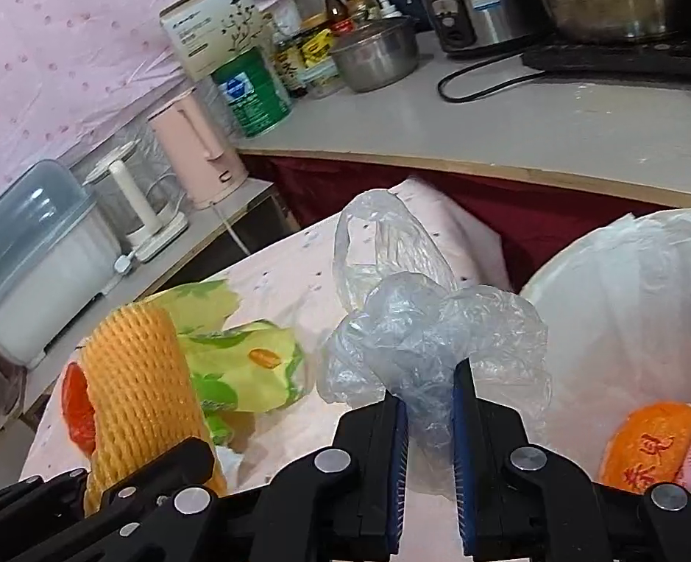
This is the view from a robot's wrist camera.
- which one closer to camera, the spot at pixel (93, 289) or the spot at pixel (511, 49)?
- the spot at pixel (511, 49)
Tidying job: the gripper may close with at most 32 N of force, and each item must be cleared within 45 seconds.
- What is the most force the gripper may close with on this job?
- 32 N
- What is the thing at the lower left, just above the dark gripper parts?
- It is a yellow-orange foam net sleeve, like the kind used to protect fruit.
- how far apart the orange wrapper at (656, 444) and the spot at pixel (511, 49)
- 67.6 cm
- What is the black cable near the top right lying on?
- The grey countertop
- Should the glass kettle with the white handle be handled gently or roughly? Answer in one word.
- Gently
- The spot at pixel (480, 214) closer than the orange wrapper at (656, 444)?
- no
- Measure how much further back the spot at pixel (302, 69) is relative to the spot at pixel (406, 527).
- 87.2 cm
